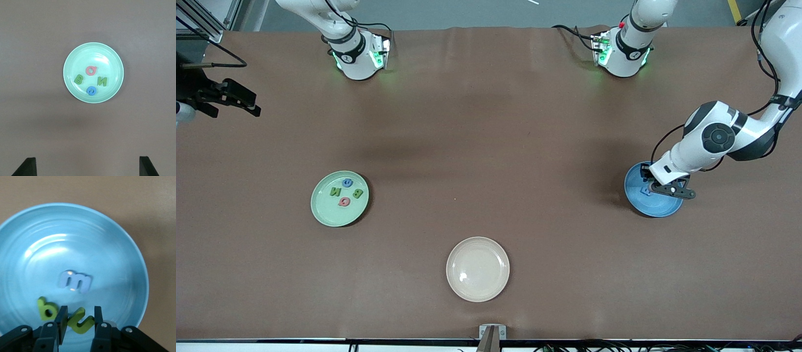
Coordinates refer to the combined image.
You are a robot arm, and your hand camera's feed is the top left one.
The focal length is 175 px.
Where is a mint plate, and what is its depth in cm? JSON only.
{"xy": [72, 55], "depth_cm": 56.7}
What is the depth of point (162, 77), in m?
0.592
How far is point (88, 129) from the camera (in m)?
0.630
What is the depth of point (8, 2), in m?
0.561
